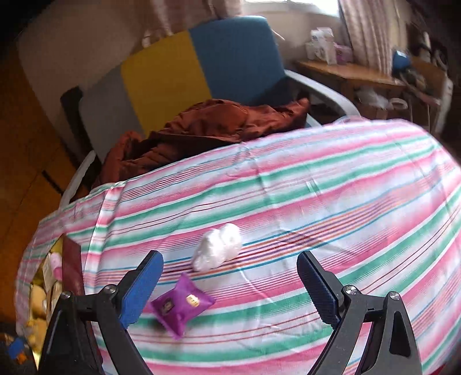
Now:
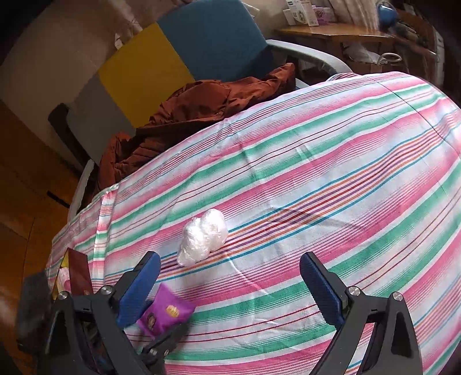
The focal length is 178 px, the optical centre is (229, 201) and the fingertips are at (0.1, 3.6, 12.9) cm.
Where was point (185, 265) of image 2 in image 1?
[200, 270]
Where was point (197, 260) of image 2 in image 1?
[213, 267]
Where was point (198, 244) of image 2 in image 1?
[217, 252]
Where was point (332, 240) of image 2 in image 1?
[329, 261]
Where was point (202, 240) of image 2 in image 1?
[221, 249]
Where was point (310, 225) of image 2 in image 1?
[313, 247]
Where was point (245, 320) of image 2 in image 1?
[251, 324]
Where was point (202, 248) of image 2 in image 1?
[220, 256]
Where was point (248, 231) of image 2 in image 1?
[259, 247]
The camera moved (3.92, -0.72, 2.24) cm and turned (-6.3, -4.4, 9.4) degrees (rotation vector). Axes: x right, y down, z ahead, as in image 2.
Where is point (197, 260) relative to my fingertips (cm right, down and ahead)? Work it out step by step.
Same point in image 1: (213, 267)
Lens distortion: small
With the camera's turn undone = (213, 267) rotated by (6.3, 4.4, -9.4) degrees = (236, 246)
Shift in x = 236 - 197 = 39 px
Pixels from centre = 236 - 229 = 7 px
Depth = (focal length * move right - pixels from centre * move ahead) / shift = (178 * 3.92 - 7 * 2.24) / 39 = (697.76 - 15.68) / 39 = 682.08 / 39 = 17.5 cm
Right of the camera ≈ -3.3 cm
Down from the camera ≈ 6.1 cm
From the fingertips = (right, down, depth) - fingertips = (-3.3, 6.1, 17.5) - (0.1, 3.6, 12.9) = (-3.4, 2.5, 4.6) cm
Between the fingers? no
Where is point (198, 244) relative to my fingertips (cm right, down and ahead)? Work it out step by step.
Same point in image 1: (217, 252)
Lens distortion: small
With the camera's turn undone = (217, 252) rotated by (6.3, 4.4, -9.4) degrees = (237, 232)
Shift in x = 237 - 198 = 39 px
Pixels from centre = 237 - 229 = 8 px
Depth = (focal length * move right - pixels from centre * move ahead) / shift = (178 * 3.92 - 8 * 2.24) / 39 = (697.76 - 17.92) / 39 = 679.84 / 39 = 17.4 cm
Right of the camera = (x - centre x) * depth / focal length = (198 - 229) * 17.4 / 178 = -3.0 cm
Down from the camera = (y - centre y) * depth / focal length = (244 - 201) * 17.4 / 178 = 4.2 cm
From the fingertips = (right, down, depth) - fingertips = (-3.0, 4.2, 17.4) - (0.1, 3.6, 12.9) = (-3.1, 0.6, 4.5) cm
Between the fingers? no
